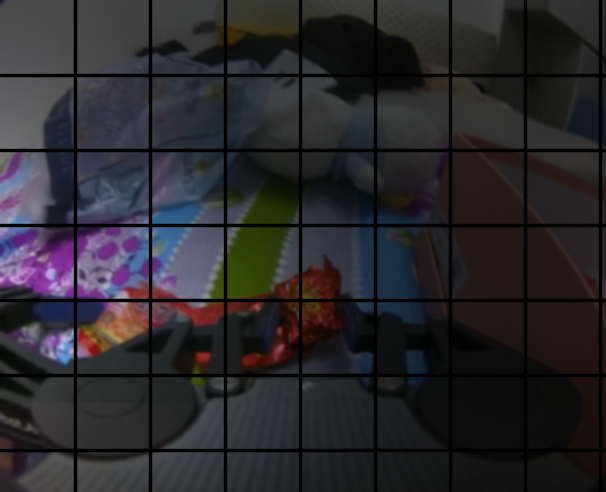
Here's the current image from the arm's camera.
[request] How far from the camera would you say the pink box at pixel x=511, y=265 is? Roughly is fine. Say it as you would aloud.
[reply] ten centimetres
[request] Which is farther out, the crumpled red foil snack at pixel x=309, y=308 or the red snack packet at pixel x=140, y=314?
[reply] the red snack packet
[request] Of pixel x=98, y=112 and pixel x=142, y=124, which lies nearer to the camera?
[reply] pixel x=98, y=112
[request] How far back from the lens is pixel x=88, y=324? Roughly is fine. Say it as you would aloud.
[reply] fifteen centimetres
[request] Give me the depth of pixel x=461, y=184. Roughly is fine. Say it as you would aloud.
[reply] sixteen centimetres
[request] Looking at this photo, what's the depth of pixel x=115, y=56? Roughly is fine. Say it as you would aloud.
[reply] one hundred seven centimetres
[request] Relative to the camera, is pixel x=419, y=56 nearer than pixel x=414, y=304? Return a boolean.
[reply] false
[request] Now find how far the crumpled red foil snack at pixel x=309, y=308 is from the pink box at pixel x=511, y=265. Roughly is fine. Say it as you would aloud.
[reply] ten centimetres
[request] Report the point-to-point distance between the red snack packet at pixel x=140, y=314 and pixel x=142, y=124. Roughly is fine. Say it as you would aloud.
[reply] nineteen centimetres
